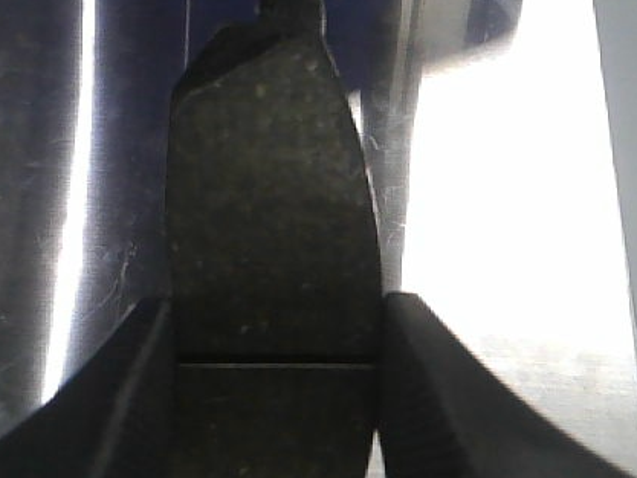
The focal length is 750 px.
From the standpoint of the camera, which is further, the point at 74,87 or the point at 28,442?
the point at 74,87

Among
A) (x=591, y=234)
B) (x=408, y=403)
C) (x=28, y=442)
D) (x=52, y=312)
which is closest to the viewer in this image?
(x=28, y=442)

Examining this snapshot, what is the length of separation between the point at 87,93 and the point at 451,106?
5.95 inches

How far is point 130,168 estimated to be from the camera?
29.6 centimetres

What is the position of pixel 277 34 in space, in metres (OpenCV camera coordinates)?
(-0.007, -0.033, 0.119)

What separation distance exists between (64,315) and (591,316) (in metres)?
0.191

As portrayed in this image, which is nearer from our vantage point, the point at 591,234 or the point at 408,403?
the point at 408,403

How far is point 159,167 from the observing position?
0.975 ft

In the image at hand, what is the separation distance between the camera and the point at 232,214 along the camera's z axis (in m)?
0.119

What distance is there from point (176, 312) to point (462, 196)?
0.650ft

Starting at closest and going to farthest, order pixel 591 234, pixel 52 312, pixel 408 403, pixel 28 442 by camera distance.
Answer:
pixel 28 442, pixel 408 403, pixel 52 312, pixel 591 234

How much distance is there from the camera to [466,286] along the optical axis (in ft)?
0.947

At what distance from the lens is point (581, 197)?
30.2 cm

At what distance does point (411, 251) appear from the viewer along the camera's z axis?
0.292 m

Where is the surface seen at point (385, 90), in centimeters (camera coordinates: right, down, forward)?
(2.8, -6.2, 31.4)

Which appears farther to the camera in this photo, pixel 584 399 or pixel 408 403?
pixel 584 399

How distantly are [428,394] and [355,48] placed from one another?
248 mm

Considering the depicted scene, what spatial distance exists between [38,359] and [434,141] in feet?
0.563

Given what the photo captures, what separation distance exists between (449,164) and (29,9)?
19.3 cm

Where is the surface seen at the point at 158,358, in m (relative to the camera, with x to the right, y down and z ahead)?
(-0.022, 0.017, 0.107)

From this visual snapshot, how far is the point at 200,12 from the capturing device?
0.324m

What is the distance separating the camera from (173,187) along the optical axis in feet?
0.388

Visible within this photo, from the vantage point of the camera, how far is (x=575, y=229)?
0.297 m
